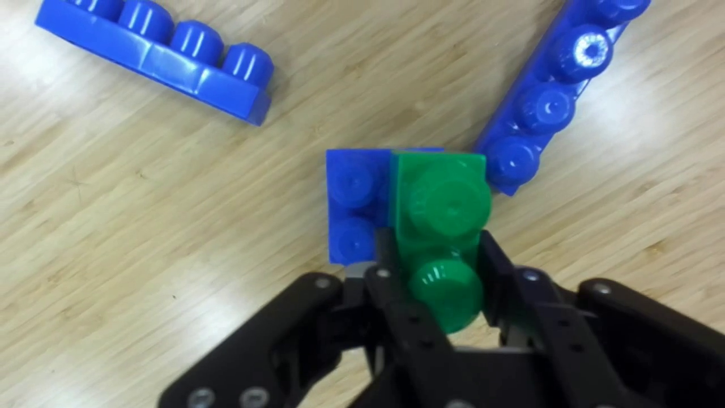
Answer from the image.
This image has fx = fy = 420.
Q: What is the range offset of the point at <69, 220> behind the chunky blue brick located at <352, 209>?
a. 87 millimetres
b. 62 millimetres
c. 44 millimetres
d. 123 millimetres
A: b.
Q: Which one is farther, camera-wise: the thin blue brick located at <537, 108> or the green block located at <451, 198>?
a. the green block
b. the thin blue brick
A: b.
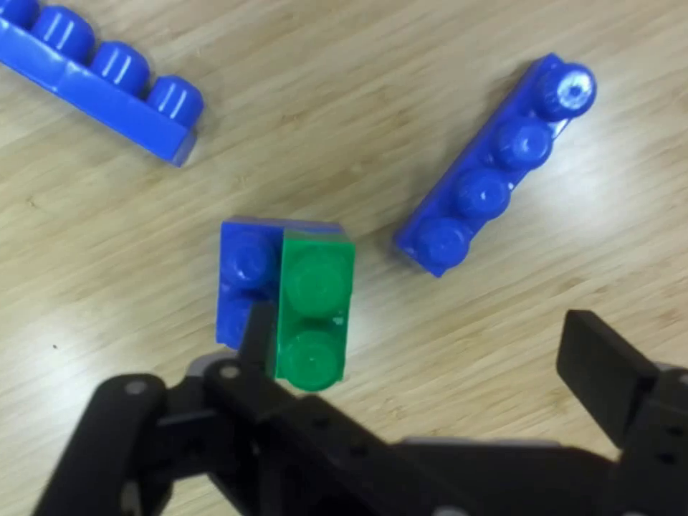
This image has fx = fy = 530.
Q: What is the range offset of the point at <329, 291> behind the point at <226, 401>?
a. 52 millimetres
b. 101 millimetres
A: b.
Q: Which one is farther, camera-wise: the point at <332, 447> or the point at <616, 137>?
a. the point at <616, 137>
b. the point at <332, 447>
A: a.
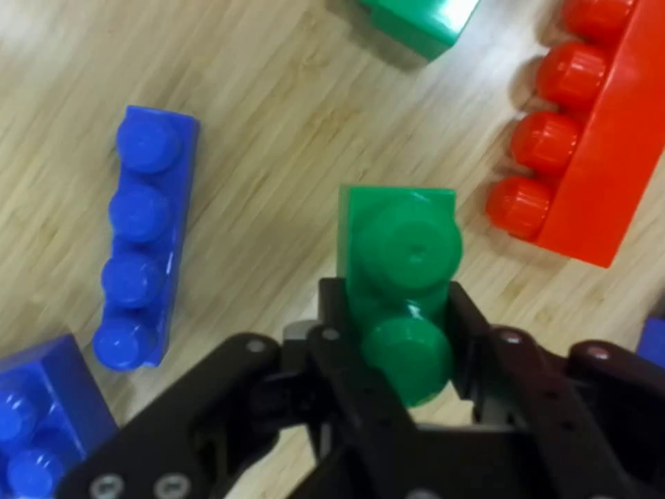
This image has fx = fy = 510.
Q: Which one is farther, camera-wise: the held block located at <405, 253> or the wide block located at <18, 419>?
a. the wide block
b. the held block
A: a.
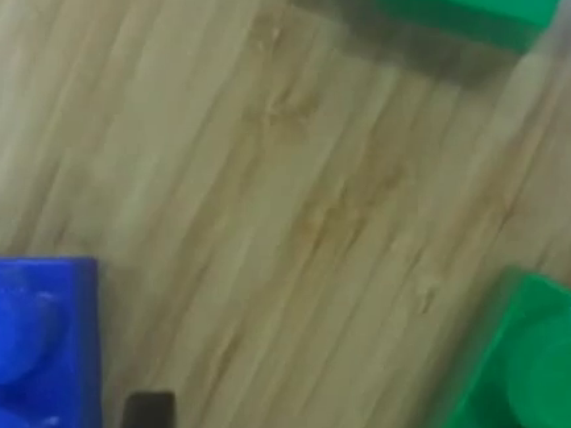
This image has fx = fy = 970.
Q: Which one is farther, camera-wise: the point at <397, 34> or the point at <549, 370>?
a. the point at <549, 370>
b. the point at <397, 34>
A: b.
